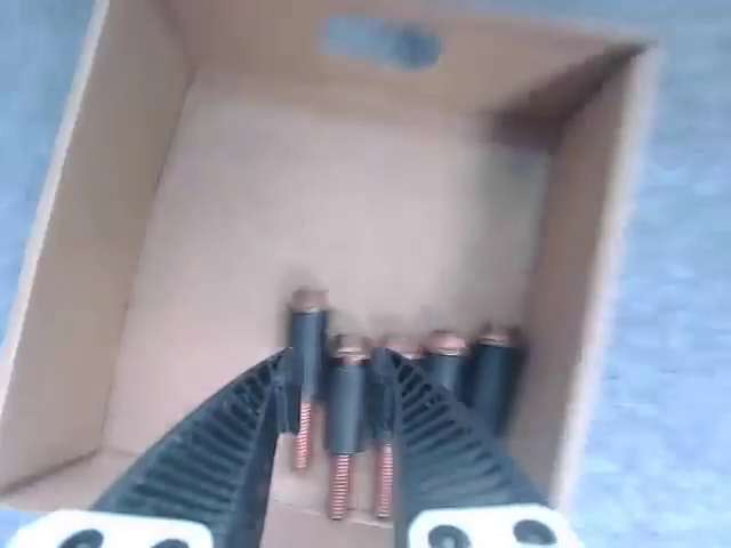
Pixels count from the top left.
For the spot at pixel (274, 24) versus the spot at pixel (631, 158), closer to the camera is the spot at pixel (631, 158).
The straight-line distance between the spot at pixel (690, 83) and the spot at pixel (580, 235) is 10.7 cm.
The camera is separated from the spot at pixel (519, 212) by 21.8 cm.
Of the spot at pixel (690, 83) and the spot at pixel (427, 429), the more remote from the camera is the spot at pixel (690, 83).
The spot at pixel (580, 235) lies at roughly 17.1 cm from the camera.
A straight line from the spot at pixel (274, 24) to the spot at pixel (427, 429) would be 15.7 cm long.
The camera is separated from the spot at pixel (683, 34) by 22.3 cm.
